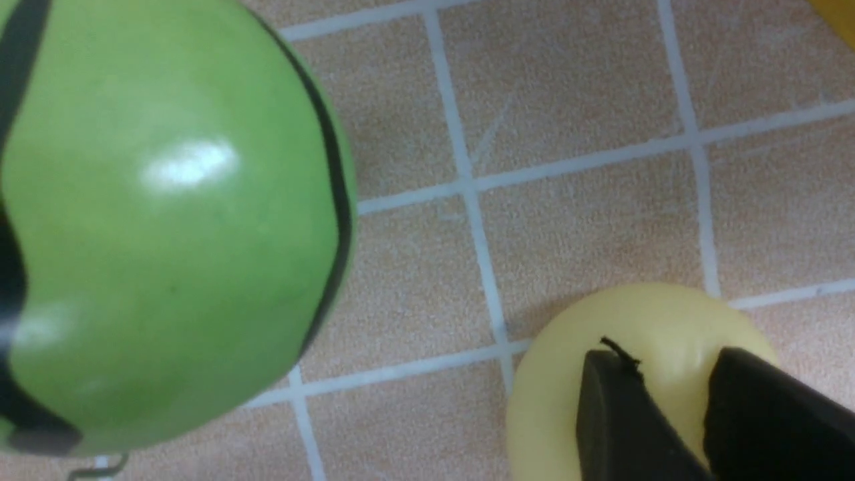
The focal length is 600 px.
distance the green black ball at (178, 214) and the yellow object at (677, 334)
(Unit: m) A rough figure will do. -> 0.09 m
